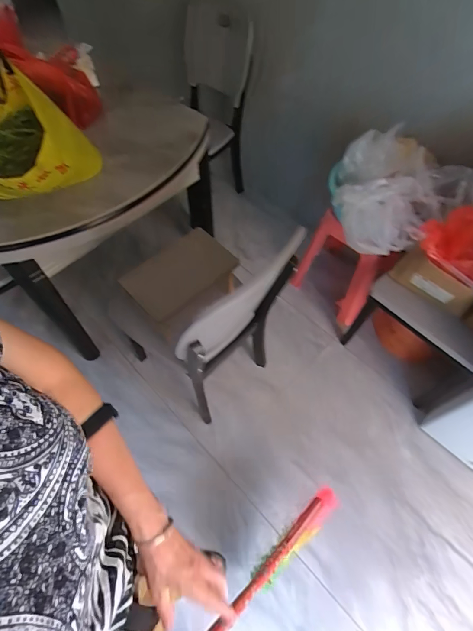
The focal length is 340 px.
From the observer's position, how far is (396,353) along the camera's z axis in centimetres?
155.5

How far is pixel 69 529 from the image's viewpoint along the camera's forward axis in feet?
0.825

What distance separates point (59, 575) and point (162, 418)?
3.931 feet

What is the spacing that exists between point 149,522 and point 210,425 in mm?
995

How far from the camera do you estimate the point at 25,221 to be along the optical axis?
3.027 ft

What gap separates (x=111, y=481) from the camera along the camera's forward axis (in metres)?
0.406

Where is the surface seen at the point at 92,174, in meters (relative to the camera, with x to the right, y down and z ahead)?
(-0.435, -0.426, 1.010)

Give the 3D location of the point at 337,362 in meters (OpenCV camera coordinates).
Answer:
(0.446, 0.205, 1.538)

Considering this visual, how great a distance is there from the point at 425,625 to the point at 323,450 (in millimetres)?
545

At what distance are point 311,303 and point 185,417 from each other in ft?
2.586

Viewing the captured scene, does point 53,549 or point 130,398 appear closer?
point 53,549

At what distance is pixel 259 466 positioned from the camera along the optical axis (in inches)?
51.05

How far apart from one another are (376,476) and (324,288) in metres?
0.832

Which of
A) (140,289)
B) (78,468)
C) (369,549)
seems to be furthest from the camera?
(369,549)

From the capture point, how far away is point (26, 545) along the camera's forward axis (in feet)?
0.726

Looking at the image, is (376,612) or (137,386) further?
(137,386)

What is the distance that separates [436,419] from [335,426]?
0.359m

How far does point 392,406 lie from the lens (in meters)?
1.426

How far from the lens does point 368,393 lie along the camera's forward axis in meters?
1.464

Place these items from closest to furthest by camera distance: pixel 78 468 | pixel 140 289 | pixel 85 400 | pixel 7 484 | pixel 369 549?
1. pixel 7 484
2. pixel 78 468
3. pixel 85 400
4. pixel 140 289
5. pixel 369 549

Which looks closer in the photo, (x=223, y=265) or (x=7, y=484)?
(x=7, y=484)

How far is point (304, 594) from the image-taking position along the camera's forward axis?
44.19 inches

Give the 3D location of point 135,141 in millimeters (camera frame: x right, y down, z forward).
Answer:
(-356, -611, 1173)
